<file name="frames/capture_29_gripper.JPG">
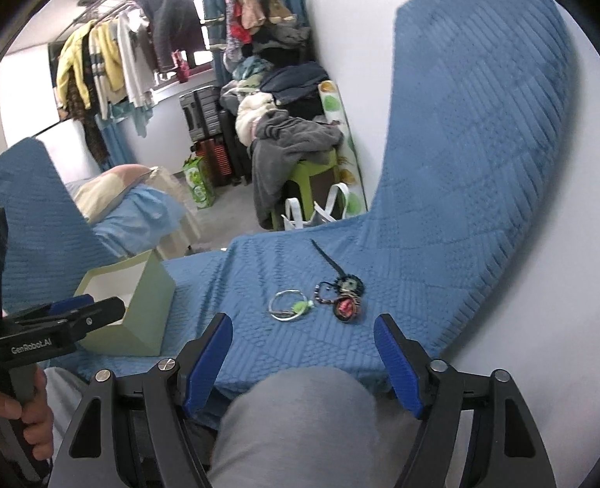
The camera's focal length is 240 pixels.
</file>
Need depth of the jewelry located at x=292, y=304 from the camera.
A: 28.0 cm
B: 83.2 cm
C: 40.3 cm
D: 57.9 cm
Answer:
C: 40.3 cm
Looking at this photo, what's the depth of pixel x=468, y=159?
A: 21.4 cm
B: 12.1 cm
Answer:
A: 21.4 cm
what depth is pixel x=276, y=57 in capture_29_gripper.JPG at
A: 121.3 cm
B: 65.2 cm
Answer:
A: 121.3 cm
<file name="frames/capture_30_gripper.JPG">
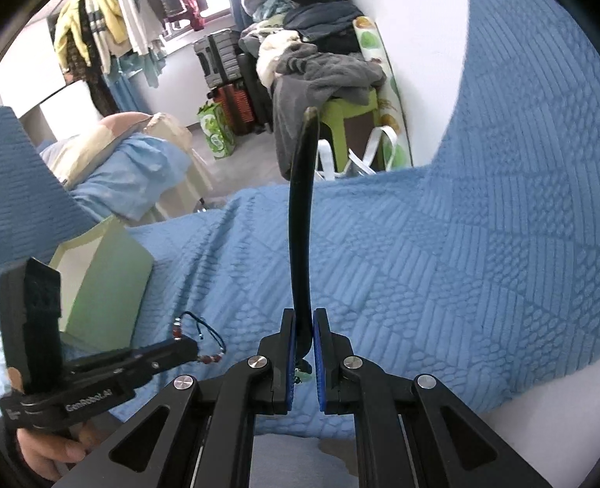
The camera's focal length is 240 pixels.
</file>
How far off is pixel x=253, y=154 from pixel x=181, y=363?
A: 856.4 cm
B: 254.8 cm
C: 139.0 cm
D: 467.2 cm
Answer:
C: 139.0 cm
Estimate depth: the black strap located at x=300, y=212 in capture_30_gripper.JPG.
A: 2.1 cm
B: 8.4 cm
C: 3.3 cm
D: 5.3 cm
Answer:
B: 8.4 cm
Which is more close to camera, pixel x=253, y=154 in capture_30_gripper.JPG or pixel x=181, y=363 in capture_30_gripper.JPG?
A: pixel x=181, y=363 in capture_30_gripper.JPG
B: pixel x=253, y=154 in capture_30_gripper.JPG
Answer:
A: pixel x=181, y=363 in capture_30_gripper.JPG
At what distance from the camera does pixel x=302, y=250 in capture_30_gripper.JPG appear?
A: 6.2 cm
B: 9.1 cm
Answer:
B: 9.1 cm
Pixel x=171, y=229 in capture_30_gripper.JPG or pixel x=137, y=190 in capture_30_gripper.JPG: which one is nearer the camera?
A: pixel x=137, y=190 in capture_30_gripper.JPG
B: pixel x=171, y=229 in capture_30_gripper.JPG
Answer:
B: pixel x=171, y=229 in capture_30_gripper.JPG
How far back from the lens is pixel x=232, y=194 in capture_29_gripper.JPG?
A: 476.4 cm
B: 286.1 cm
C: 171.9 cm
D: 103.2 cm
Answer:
C: 171.9 cm
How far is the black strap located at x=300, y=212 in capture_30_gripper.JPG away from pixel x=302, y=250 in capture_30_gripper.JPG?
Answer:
1.6 cm
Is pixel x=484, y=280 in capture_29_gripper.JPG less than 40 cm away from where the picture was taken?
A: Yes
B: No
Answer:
A: Yes
